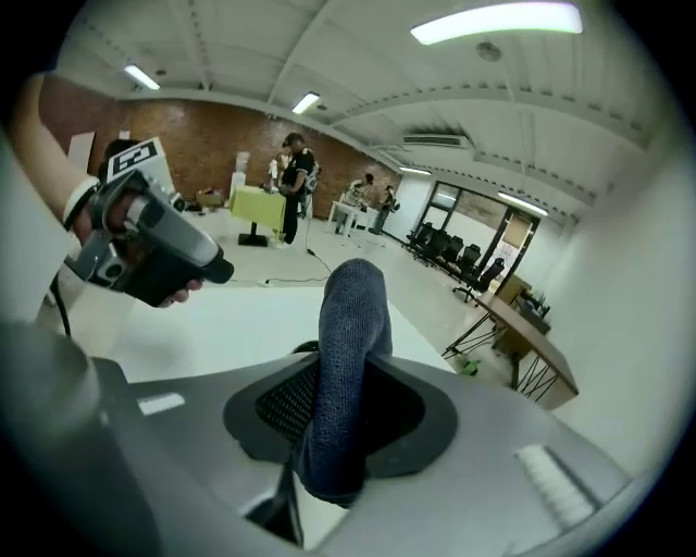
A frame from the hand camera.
Q1. What depth does the camera see the point at (430, 271) at?
A1. Roughly 387 cm

Q2. What depth does the camera see the point at (257, 163) at?
A2. Roughly 332 cm

Q3. What depth does the camera see the point at (322, 172) at?
A3. Roughly 417 cm

Q4. What depth does the camera see the point at (474, 354) at?
A4. Roughly 153 cm

Q5. What depth does the camera see the point at (370, 256) at?
A5. Roughly 332 cm

Q6. What depth does the camera see the point at (333, 145) at?
A6. Roughly 391 cm

